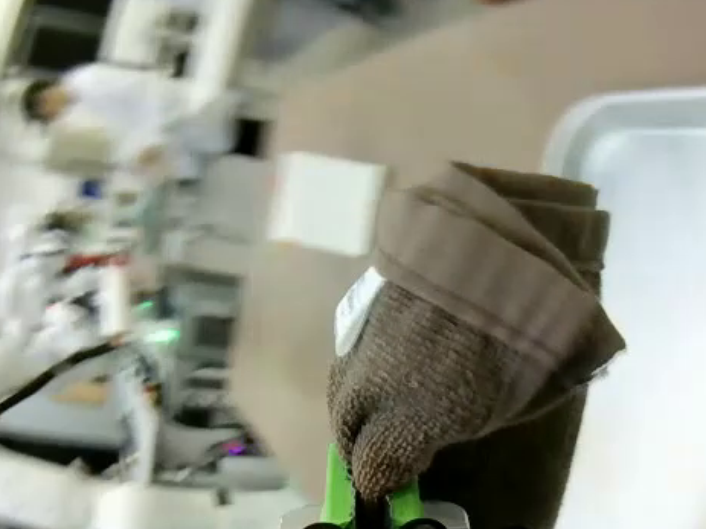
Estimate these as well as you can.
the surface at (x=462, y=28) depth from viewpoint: 21.3 inches
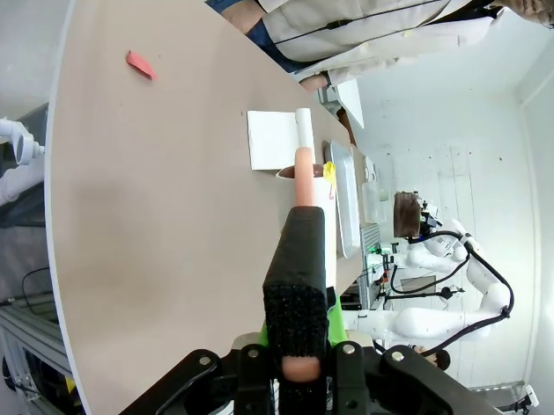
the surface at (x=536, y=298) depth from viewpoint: 111.4 inches
